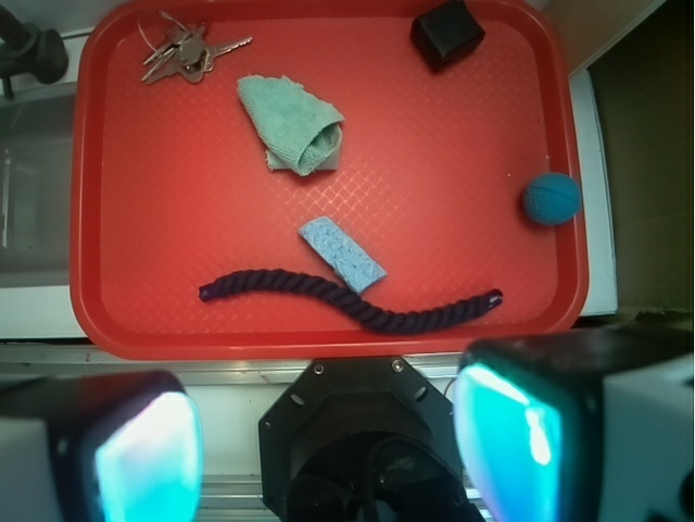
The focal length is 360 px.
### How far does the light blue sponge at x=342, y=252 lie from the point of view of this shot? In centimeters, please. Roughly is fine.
30 centimeters or so.

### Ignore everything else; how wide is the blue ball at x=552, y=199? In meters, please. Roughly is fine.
Close to 0.05 meters.

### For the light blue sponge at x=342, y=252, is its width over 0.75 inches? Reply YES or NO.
YES

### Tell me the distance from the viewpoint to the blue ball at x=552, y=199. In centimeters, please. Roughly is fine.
That's 29 centimeters.

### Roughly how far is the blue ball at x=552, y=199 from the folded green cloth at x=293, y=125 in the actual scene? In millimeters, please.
Around 221 millimeters, point to point.

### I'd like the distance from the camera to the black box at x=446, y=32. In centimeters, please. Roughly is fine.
Roughly 30 centimeters.

